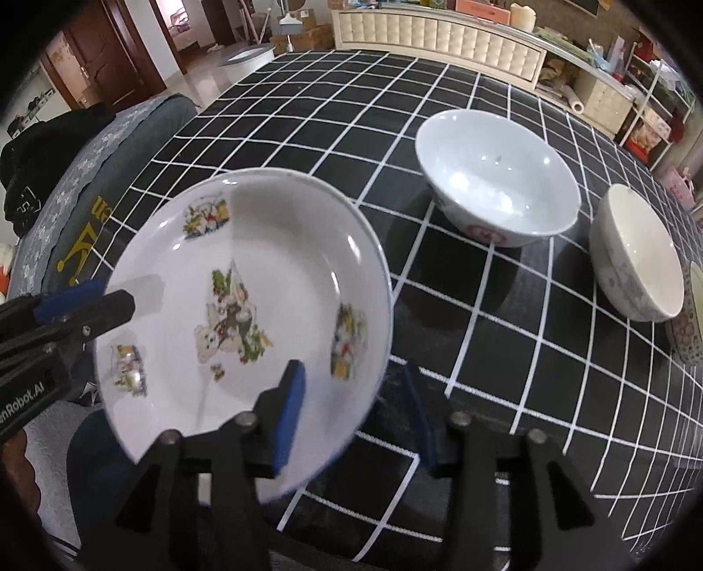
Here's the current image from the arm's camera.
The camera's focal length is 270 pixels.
Input: Tell me the distance from the viewpoint to point (363, 147). Answer in a sentence.
Output: I'd say 21.2 centimeters.
Input: Please report the distance between the lens and point (498, 262). Tell me briefly.
Output: 16.4 centimeters from the camera.
Input: Can you tell how far point (213, 311) is from the camera? Answer in a sentence.
Output: It's 14.4 centimeters away.
Input: How far is point (363, 147) located from point (288, 475)? Tell me briefly.
Output: Somewhere around 24.2 centimeters.
Input: Which of point (285, 453) and point (198, 397) is at the greater distance from the camera? Answer in a sentence.
Output: Point (198, 397) is further.
